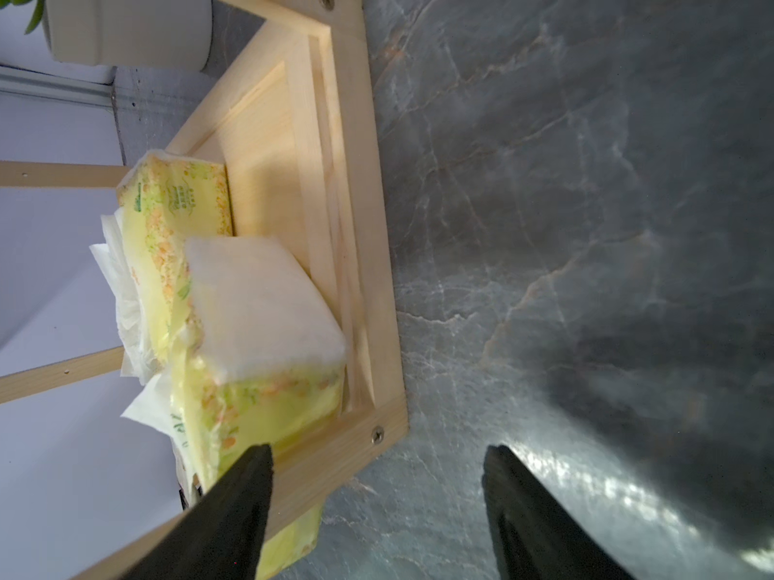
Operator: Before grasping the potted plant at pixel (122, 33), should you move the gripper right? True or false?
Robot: False.
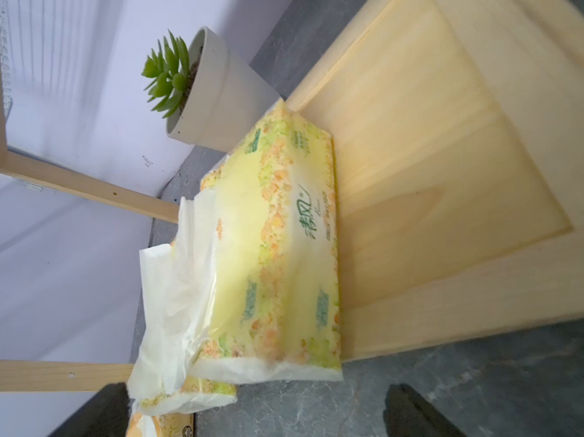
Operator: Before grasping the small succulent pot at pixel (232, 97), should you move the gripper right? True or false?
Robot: False.
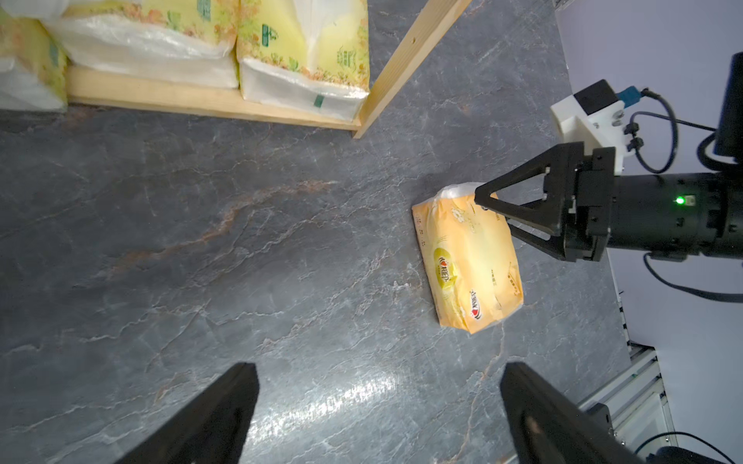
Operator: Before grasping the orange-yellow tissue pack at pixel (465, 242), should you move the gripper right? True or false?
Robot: True.
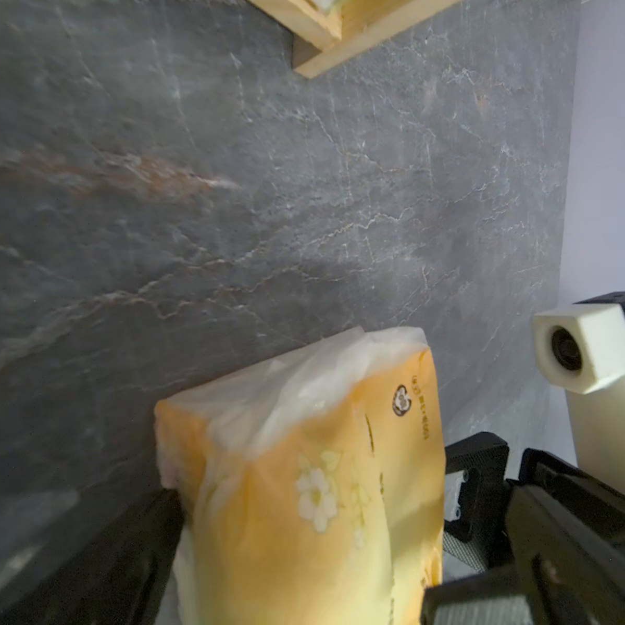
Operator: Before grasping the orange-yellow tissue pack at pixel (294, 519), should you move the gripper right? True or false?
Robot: False.
